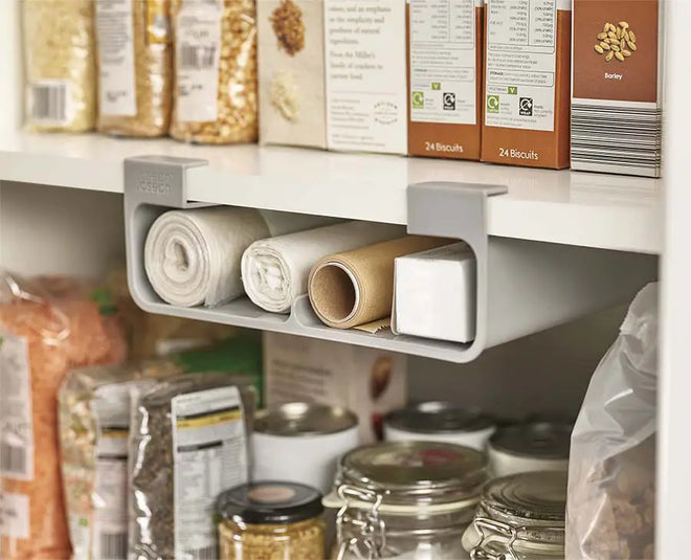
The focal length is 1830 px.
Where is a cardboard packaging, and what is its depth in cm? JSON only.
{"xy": [335, 378], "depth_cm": 140.6}
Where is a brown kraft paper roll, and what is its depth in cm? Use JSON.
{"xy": [360, 281], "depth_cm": 110.7}
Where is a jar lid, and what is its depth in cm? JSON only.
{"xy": [416, 471], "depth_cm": 125.3}
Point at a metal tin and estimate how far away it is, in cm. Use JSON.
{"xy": [440, 424], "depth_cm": 136.7}
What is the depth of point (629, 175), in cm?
112.9
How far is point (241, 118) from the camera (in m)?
1.323
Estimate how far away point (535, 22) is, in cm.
115.2
